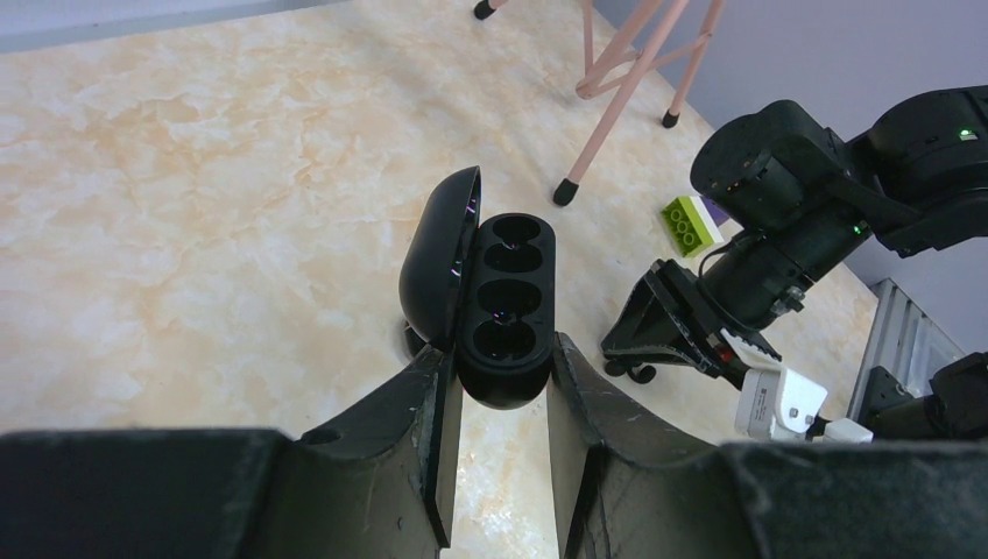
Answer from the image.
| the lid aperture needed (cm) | 1.4 |
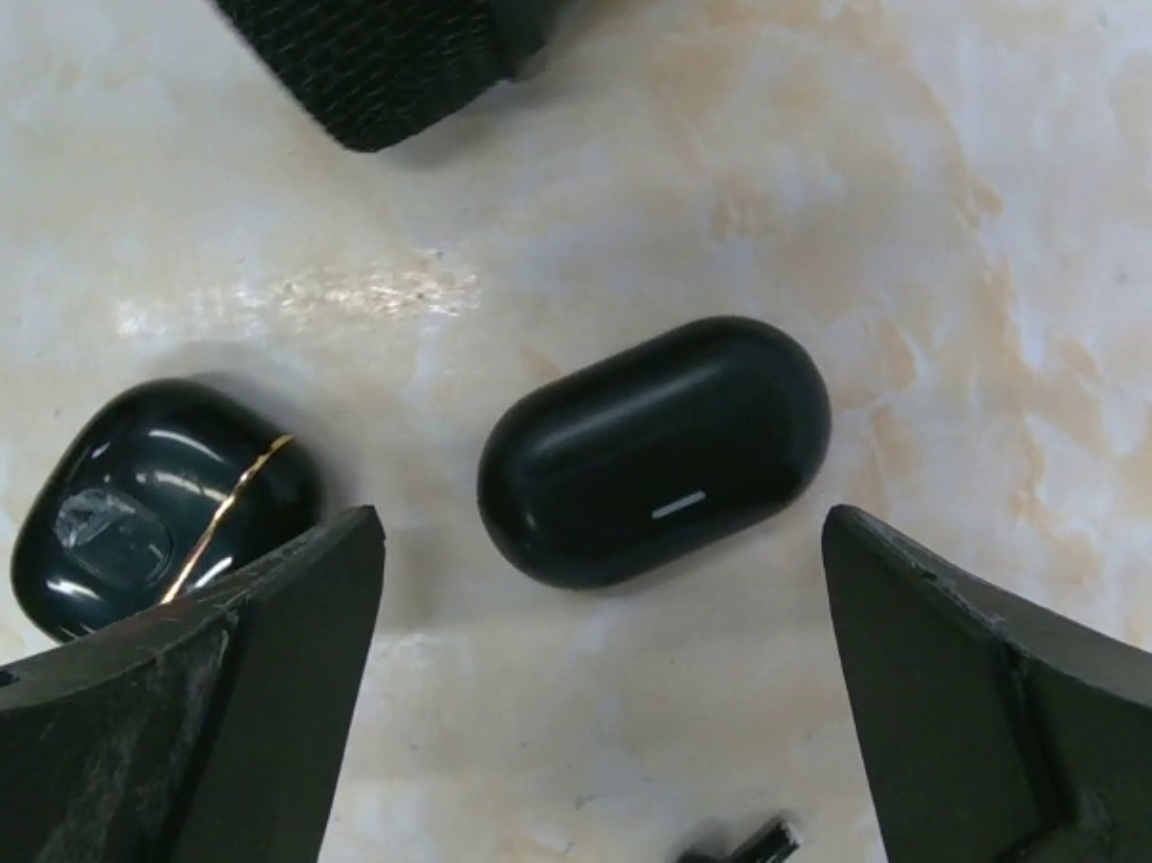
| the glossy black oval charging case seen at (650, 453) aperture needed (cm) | 3.8 |
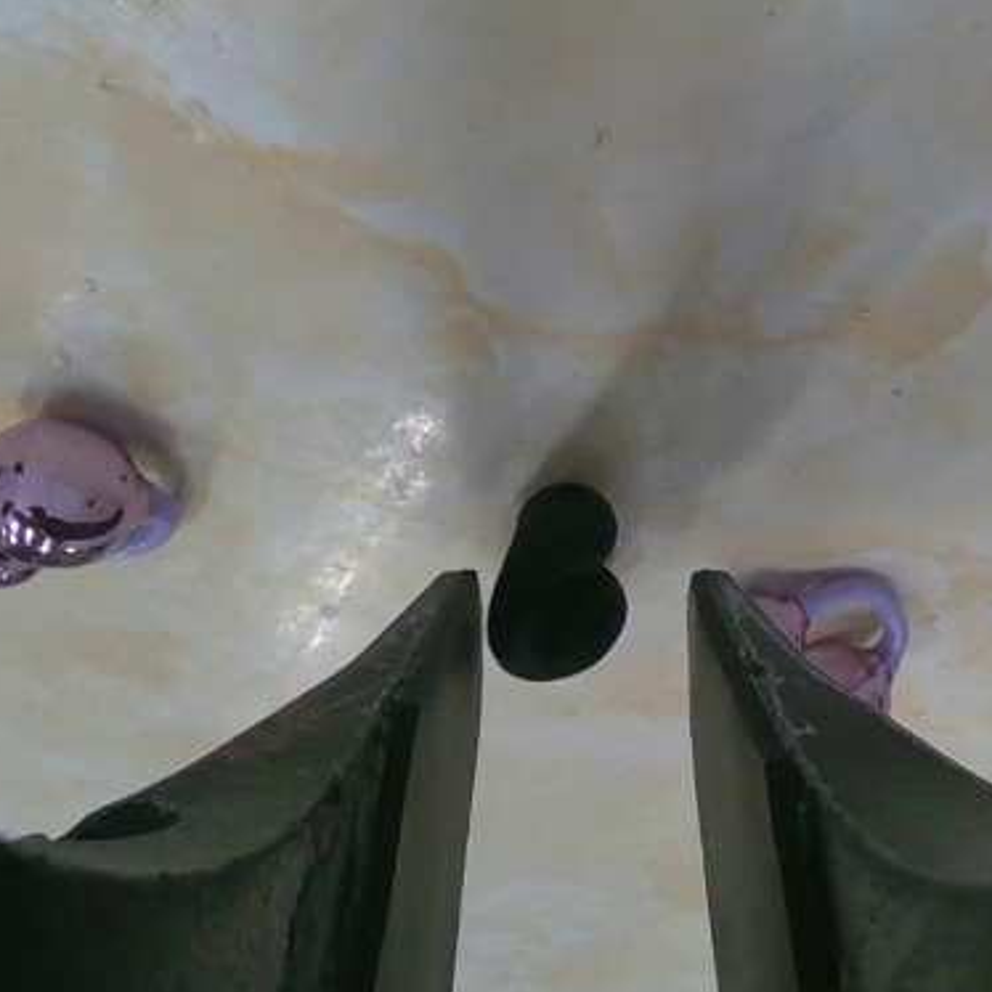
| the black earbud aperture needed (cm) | 1.6 |
